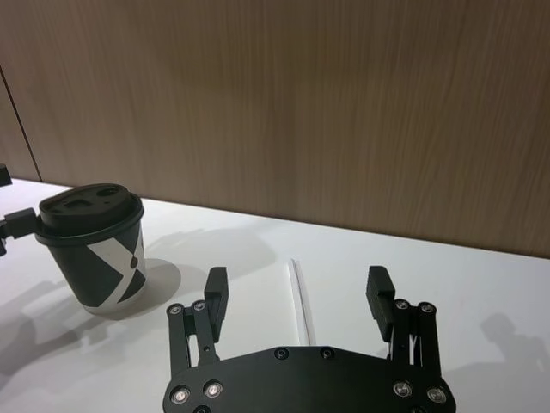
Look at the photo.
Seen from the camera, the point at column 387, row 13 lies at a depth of 324 millimeters.
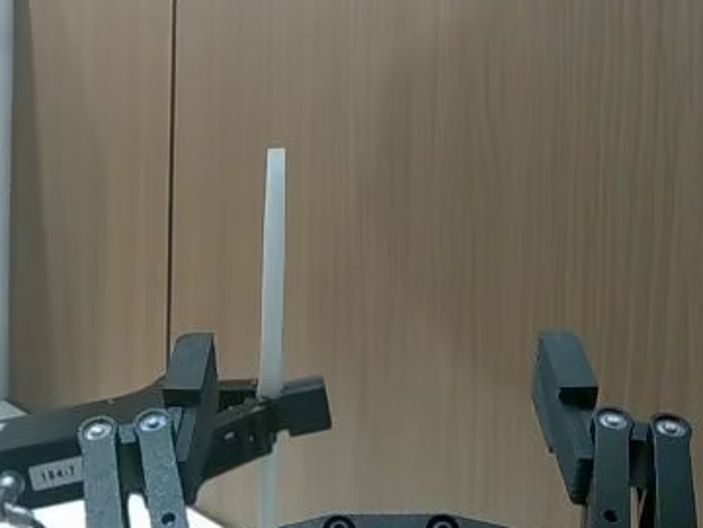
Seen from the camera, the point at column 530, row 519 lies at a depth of 461 millimeters.
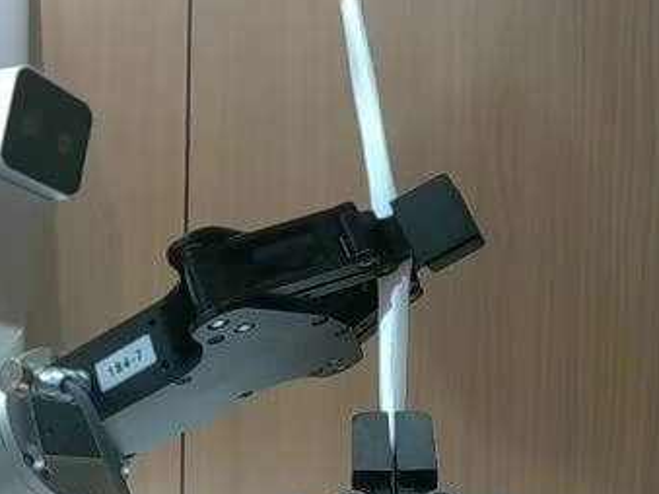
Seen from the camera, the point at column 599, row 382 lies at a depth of 422 millimeters.
